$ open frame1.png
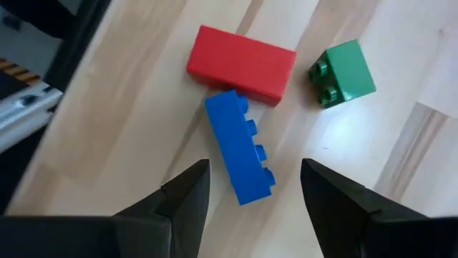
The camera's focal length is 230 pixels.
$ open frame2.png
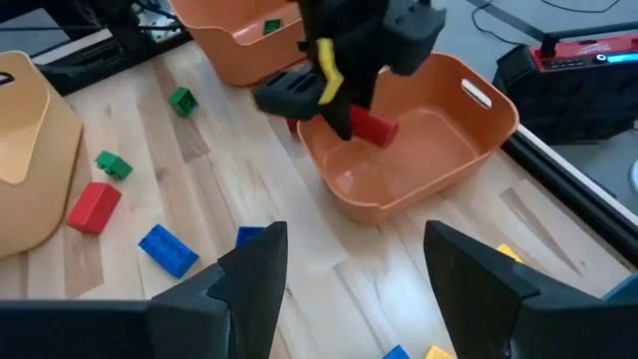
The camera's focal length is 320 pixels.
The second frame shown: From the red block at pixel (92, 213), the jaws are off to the right as seen in the photo.
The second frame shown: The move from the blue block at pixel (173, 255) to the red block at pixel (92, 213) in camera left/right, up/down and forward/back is 12.0 cm left, 4.4 cm up and 3.8 cm forward.
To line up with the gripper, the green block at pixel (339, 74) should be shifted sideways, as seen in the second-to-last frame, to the left.
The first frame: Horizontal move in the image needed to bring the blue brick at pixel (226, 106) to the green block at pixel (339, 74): right.
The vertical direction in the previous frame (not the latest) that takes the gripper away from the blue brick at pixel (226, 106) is down.
